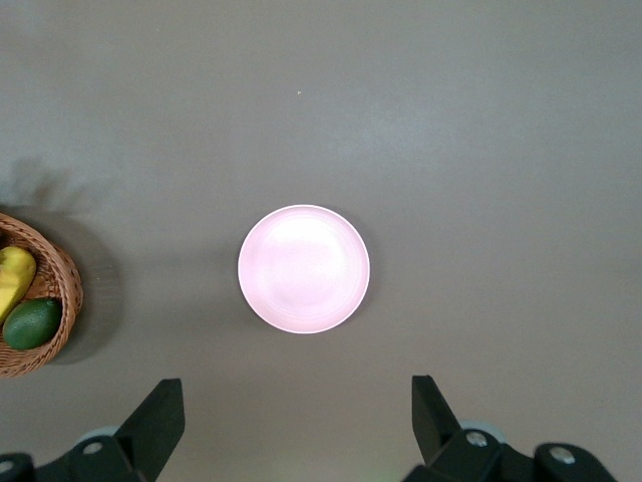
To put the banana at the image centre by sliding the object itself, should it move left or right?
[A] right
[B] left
[A]
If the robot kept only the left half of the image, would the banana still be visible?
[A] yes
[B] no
[A]
